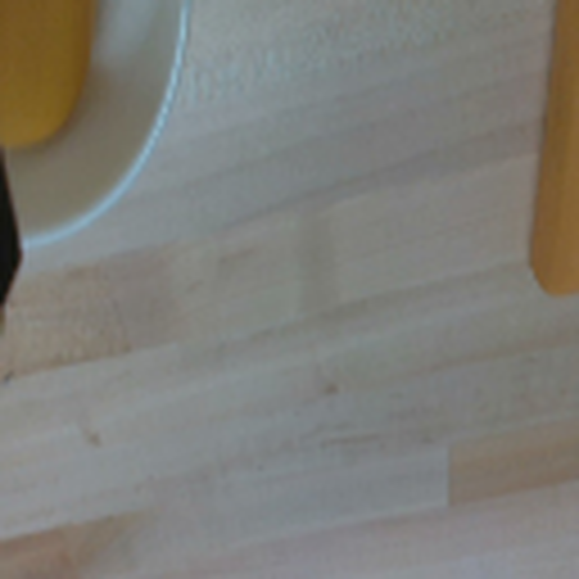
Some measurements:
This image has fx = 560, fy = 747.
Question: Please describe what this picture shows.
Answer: A pale wooden surface is seen close up, with part of a light-coloured dish holding a yellow object at the upper left, a dark shape at the left edge, and an orange object at the right edge.

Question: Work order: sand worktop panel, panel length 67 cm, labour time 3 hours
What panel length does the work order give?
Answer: The work order gives a panel length of 67 cm.

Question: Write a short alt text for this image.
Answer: A light wooden surface with a partly visible dish holding a yellow object and an orange object at the opposite edge.

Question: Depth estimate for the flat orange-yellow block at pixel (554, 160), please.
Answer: 20 cm

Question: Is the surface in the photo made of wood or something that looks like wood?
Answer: Yes, it has a pale wood grain pattern.

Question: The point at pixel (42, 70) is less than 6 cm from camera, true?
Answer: no

